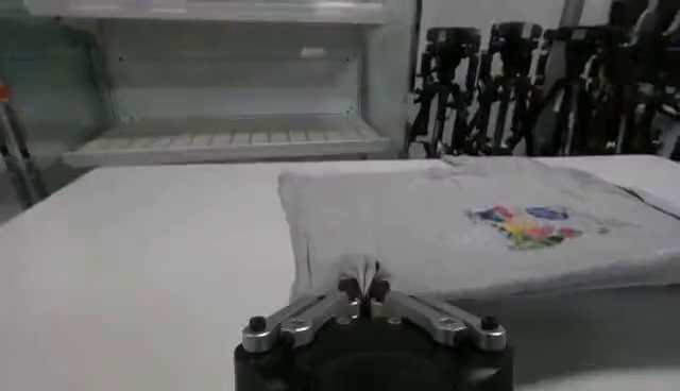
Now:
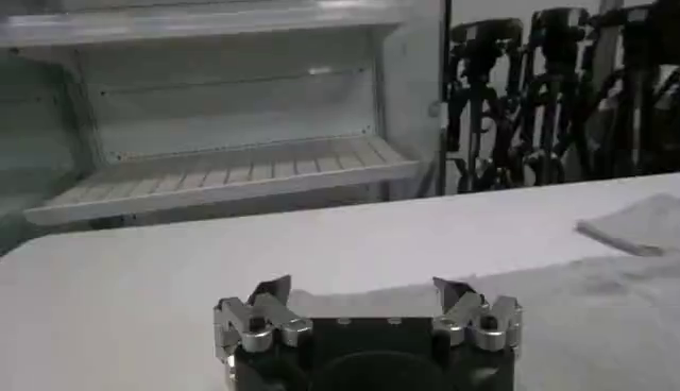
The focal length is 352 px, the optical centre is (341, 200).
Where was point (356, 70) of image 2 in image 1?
[344, 60]
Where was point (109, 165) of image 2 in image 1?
[123, 123]
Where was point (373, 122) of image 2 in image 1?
[356, 105]
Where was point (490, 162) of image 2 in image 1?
[449, 145]
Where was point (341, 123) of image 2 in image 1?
[329, 104]
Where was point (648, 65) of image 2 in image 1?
[588, 76]
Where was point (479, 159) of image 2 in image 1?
[441, 143]
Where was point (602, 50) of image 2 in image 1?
[554, 60]
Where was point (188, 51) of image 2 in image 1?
[200, 29]
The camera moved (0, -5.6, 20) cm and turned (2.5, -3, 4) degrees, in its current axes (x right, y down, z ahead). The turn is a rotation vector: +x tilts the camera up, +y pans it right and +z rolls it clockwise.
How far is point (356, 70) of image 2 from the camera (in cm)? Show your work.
Same point in image 1: (344, 60)
Lens distortion: small
Corrected for the turn = (344, 60) rotated by (-2.5, 3, -4) degrees = (353, 77)
Disparity in y = 77 - 70 = 7 px, too small to triangulate
Depth by eye ≈ 115.2 cm
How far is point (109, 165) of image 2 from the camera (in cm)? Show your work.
Same point in image 1: (123, 123)
Lens distortion: small
Corrected for the turn = (123, 123) rotated by (-2.5, 3, -4) degrees = (145, 155)
Disparity in x = 145 - 109 = 36 px
Pixels from centre = 145 - 341 = -196 px
Depth = (focal length × move right - pixels from centre × move ahead) / disparity = (352 × 0 - (-196) × 20) / 36 = (0 - (-3920)) / 36 = 3920 / 36 = 108.9 cm
